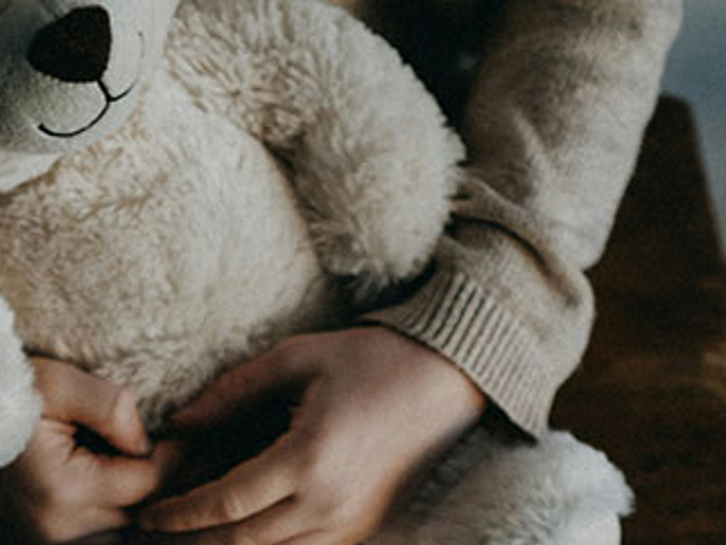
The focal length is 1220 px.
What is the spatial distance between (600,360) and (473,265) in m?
0.24

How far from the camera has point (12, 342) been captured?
49 cm

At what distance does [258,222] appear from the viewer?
53 centimetres

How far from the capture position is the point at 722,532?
2.30 feet

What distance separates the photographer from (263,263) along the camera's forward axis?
0.53 m

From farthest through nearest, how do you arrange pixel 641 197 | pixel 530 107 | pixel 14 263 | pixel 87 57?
1. pixel 641 197
2. pixel 530 107
3. pixel 14 263
4. pixel 87 57

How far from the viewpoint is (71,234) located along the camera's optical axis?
49 cm

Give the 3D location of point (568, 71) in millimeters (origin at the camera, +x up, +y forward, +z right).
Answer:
(104, 648, 106)

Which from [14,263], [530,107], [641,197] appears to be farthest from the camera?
[641,197]

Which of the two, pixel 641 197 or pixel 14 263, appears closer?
pixel 14 263

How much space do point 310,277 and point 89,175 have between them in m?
0.12

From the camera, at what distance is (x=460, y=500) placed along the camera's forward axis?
55cm

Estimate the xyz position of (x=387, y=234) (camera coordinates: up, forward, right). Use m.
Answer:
(0.02, 0.55, 0.01)

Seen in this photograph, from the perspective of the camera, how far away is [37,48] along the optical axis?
0.41m

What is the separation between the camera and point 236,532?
20.9 inches

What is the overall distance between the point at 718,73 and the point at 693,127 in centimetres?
12

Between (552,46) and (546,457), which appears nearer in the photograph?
(546,457)

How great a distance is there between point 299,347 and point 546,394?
5.0 inches

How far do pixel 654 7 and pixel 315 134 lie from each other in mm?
231

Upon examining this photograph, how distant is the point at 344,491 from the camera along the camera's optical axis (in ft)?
1.77

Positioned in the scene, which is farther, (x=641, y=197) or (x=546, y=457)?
(x=641, y=197)

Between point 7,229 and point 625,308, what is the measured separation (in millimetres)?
453

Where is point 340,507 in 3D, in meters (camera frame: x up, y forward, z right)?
(-0.10, 0.54, -0.01)
